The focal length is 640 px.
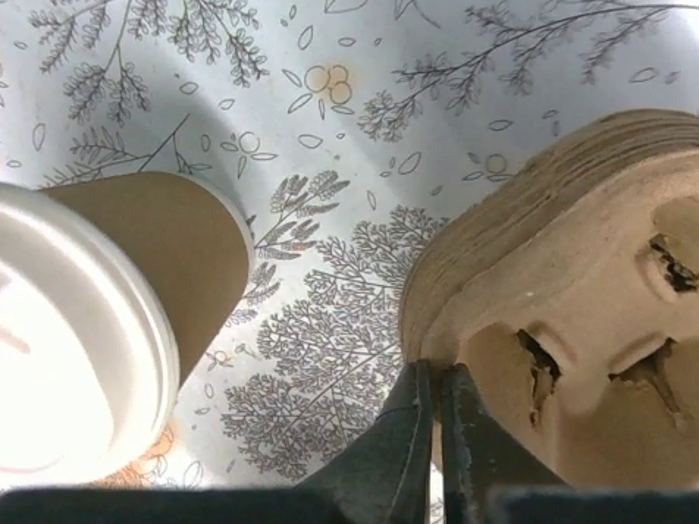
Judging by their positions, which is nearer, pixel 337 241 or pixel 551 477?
pixel 551 477

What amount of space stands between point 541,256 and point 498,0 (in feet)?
0.384

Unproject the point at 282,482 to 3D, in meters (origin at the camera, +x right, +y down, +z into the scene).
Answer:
(-0.032, 0.106, 0.308)

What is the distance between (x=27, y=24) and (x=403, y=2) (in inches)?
5.62

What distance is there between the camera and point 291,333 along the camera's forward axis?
0.278 m

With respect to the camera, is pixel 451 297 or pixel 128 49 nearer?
pixel 451 297

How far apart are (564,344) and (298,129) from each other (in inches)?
5.13

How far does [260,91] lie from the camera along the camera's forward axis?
0.805 ft

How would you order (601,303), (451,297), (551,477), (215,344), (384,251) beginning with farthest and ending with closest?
(215,344) → (384,251) → (601,303) → (451,297) → (551,477)

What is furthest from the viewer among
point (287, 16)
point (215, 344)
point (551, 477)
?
point (215, 344)

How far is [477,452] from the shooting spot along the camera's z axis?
8.8 centimetres

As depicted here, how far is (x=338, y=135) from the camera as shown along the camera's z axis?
24.3cm

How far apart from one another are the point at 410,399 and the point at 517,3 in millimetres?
155

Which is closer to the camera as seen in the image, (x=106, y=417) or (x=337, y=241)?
(x=106, y=417)

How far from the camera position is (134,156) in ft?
0.879

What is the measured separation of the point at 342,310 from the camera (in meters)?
0.268

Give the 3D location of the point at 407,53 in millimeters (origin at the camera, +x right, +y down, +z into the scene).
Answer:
(21, -73, 227)

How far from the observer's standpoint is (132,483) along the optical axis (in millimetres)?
331

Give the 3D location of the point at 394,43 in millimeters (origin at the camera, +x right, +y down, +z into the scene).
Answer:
(16, -77, 227)

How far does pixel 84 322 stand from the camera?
165 mm

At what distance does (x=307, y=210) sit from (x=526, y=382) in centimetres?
12.0

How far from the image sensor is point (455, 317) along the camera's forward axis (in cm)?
13.8

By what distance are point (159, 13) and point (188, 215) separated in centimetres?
7.7
